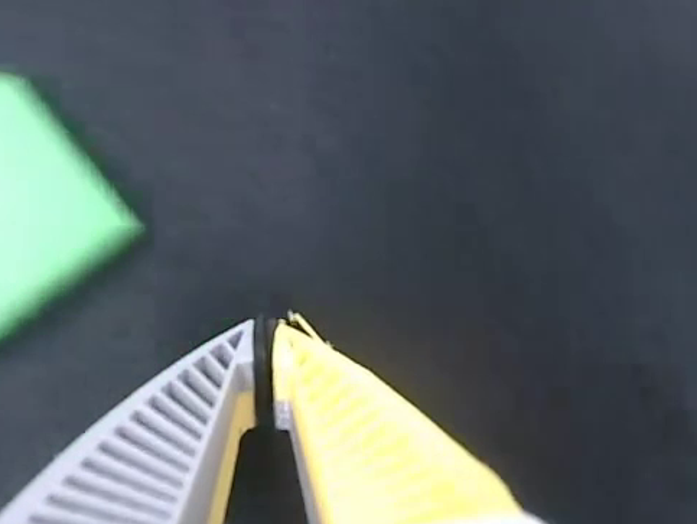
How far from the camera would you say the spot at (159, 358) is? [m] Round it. 0.13 m
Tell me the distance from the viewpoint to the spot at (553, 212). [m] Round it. 0.15 m
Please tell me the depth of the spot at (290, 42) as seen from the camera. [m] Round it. 0.13 m
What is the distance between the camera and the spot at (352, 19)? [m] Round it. 0.14 m
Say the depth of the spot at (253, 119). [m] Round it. 0.13 m
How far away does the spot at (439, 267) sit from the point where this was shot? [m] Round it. 0.14 m
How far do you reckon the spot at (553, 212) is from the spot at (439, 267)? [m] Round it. 0.03 m
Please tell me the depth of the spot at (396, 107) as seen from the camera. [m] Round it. 0.14 m
